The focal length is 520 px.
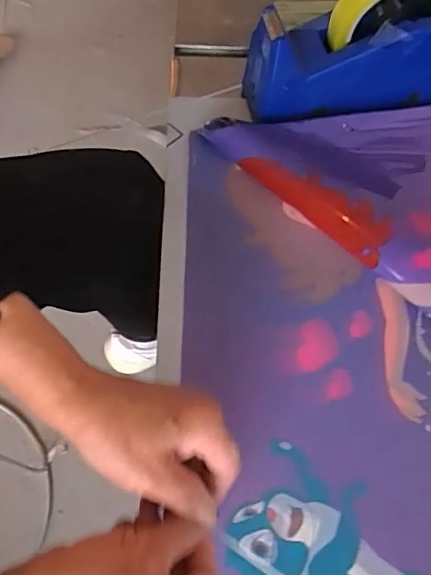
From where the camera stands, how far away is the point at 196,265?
44.6cm

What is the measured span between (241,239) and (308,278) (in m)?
0.07

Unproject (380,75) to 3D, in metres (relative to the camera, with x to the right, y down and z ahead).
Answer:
(0.144, -0.185, 0.461)

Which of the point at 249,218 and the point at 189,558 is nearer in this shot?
the point at 189,558

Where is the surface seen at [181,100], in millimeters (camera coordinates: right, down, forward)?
(-34, -185, 512)

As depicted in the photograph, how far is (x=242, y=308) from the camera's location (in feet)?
1.40

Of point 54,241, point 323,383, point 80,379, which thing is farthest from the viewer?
point 54,241

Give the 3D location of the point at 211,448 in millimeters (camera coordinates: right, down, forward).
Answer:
(-2, 91, 299)

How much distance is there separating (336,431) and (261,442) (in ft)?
0.18

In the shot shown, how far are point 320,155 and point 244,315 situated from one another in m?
0.16

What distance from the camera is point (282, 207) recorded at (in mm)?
453

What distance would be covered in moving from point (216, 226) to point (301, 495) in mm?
225

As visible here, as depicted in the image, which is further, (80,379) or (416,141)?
(416,141)

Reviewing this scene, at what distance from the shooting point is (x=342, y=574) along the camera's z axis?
1.142 feet

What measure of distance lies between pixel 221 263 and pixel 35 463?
51.7cm

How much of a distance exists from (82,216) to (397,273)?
0.856 feet

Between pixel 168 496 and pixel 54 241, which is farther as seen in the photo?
pixel 54 241

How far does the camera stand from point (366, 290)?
0.43 metres

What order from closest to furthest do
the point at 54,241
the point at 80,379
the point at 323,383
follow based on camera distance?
the point at 80,379, the point at 323,383, the point at 54,241

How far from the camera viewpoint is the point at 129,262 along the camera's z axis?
0.46 meters

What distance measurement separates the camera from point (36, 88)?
1197 millimetres

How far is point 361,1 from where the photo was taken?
42.1 centimetres

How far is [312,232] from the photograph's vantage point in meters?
0.45
